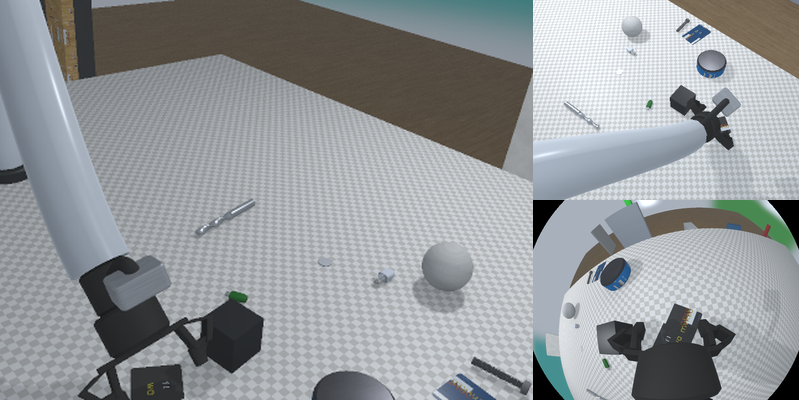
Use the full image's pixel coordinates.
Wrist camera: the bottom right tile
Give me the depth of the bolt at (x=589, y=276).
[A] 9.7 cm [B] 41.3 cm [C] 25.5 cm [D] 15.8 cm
[C] 25.5 cm
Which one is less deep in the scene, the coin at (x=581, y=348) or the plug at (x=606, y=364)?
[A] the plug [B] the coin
[A] the plug
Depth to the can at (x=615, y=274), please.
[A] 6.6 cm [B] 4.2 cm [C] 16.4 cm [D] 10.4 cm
[C] 16.4 cm
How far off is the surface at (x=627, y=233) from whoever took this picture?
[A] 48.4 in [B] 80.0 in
[A] 48.4 in
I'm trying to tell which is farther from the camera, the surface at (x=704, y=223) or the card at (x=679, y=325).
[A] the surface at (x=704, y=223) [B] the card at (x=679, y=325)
[A] the surface at (x=704, y=223)
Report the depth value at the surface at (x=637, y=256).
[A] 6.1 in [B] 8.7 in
[B] 8.7 in
